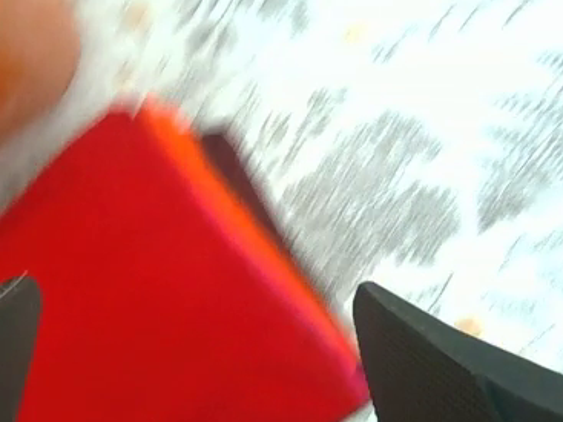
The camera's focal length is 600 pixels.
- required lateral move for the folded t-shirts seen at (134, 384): Left
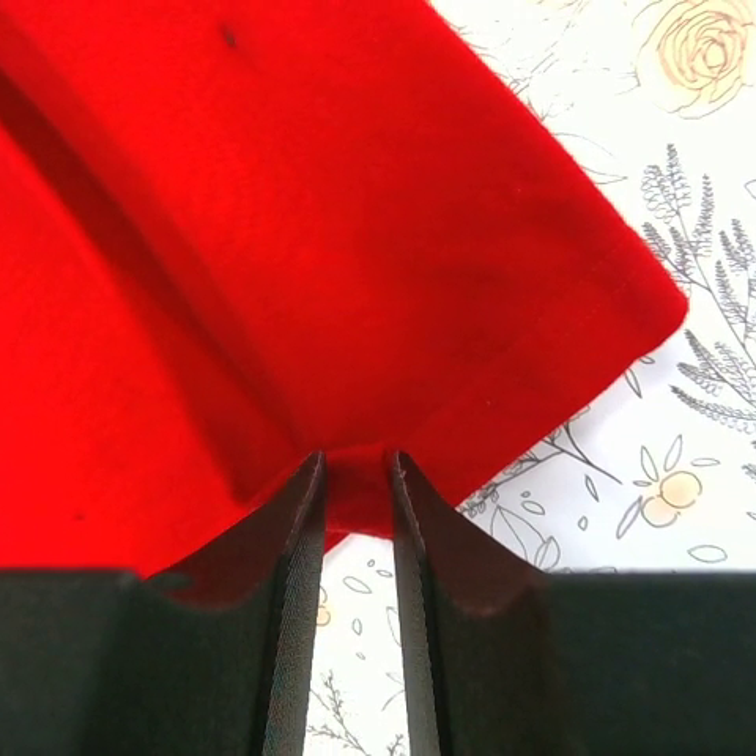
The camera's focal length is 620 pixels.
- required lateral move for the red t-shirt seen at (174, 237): Left
